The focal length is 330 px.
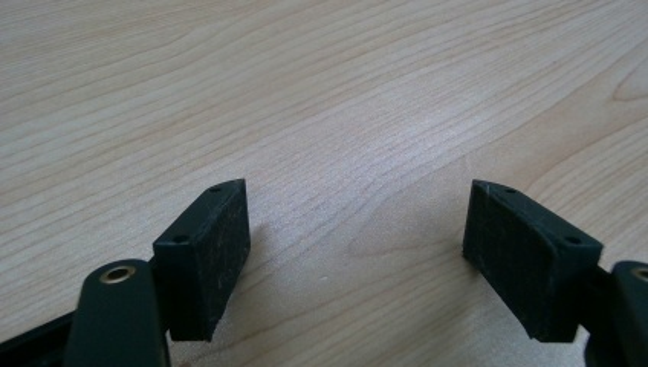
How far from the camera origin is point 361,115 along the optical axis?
0.133 m

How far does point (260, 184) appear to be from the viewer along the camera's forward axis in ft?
0.385

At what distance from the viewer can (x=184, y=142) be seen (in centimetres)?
12.7

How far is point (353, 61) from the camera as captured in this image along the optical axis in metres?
0.148

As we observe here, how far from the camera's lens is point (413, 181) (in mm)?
118

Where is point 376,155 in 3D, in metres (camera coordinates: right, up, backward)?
(0.019, 0.011, -0.123)

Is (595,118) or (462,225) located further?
(595,118)

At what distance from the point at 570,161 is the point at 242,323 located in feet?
0.417

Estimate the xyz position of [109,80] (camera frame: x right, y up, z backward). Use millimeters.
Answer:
(-93, 45, -143)

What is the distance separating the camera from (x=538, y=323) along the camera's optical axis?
6.6 centimetres

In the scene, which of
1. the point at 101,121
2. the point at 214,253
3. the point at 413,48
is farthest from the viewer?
the point at 413,48

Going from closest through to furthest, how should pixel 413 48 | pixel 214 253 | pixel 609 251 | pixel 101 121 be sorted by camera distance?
pixel 214 253 → pixel 609 251 → pixel 101 121 → pixel 413 48

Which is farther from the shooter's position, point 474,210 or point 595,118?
point 595,118

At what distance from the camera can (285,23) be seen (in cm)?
16.2

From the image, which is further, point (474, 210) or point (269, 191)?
point (269, 191)

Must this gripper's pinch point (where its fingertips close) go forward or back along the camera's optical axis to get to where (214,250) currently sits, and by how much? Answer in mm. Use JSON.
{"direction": "back", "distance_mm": 43}

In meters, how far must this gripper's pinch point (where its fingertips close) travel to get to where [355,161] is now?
0.018

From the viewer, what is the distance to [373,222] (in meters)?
0.110

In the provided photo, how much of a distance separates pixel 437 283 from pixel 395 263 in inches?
0.54

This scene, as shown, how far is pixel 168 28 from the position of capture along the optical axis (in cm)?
16.0

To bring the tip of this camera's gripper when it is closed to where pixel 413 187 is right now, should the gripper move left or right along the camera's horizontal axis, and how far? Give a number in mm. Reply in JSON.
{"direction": "right", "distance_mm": 22}

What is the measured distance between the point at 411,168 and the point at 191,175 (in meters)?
0.080

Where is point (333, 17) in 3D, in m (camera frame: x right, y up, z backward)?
(0.005, 0.082, -0.164)

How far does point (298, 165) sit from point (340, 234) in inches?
1.19

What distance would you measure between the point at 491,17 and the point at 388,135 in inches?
3.69

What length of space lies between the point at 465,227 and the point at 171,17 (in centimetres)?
16.6

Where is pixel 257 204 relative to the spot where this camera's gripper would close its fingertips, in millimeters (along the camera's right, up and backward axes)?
(-32, 0, 0)
